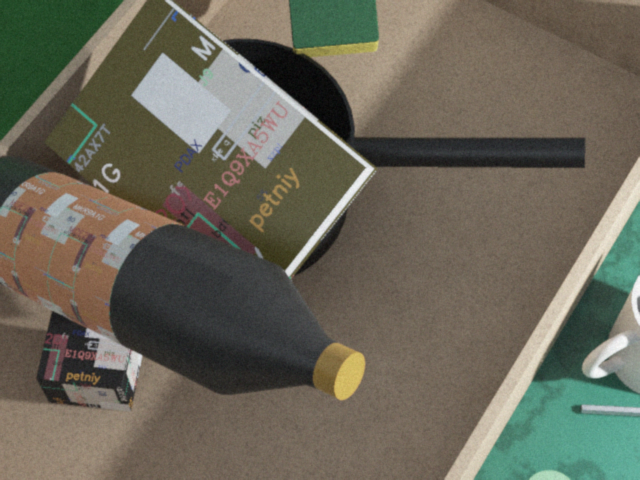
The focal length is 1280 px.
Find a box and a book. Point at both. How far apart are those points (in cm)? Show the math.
Box: pixel (86, 367), depth ~ 90.8 cm
Book: pixel (208, 141), depth ~ 86.9 cm
Gap in the image plane ~ 18.1 cm
Depth gap = 90.8 - 86.9 = 3.9 cm
Total distance = sqrt(gap in the image plane**2 + depth gap**2) = sqrt(18.1**2 + 3.9**2) = 18.5 cm
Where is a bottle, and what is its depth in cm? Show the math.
Position in the image: (163, 288)
Edges: (144, 355), (196, 231)
Apparent span = sqrt((196 - 144)**2 + (355 - 231)**2) = 134 px
Physical span ~ 8.5 cm
Depth = focal length * physical span / apparent span = 1280 * 8.5 / 134 = 81.2 cm
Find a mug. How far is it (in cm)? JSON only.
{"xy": [623, 342], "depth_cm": 89.4}
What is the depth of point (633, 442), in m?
0.940
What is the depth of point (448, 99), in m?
1.073
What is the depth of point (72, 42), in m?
1.663
